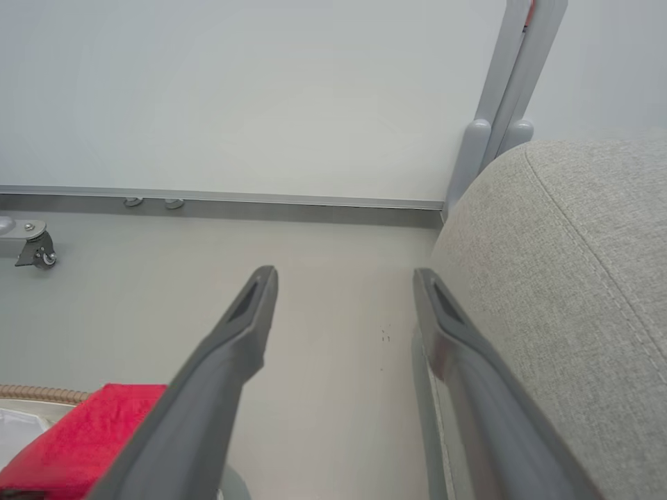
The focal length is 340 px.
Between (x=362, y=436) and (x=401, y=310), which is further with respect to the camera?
(x=401, y=310)

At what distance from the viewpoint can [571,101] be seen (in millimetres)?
507

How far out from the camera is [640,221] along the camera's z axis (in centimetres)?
19.0

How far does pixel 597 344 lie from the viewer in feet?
0.55

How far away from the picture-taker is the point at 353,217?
2.356ft

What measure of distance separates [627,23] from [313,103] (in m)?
0.43

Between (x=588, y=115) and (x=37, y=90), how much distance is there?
2.828 feet

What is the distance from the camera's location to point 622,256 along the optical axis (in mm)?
181

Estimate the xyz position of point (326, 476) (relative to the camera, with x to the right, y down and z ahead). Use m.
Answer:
(-0.007, 0.259, 0.388)

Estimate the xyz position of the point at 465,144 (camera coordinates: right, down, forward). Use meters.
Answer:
(0.212, -0.169, 0.548)

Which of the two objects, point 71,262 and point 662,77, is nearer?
point 662,77

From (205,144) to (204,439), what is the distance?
0.59 meters

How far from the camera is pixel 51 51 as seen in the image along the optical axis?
0.47m

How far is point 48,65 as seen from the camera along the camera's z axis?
489 millimetres

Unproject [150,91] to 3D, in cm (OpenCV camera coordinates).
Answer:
(-28.0, -24.3, 51.4)

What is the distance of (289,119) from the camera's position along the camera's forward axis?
0.54 m

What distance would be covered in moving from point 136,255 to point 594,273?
26.60 inches

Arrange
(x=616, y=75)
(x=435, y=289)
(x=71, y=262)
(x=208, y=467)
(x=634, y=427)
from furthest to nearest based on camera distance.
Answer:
(x=71, y=262), (x=616, y=75), (x=634, y=427), (x=435, y=289), (x=208, y=467)

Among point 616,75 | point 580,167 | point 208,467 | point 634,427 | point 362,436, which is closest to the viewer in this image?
point 208,467

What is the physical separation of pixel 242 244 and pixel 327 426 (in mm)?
367

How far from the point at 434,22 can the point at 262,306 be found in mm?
494

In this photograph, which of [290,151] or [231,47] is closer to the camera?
[231,47]

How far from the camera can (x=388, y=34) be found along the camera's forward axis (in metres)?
0.45
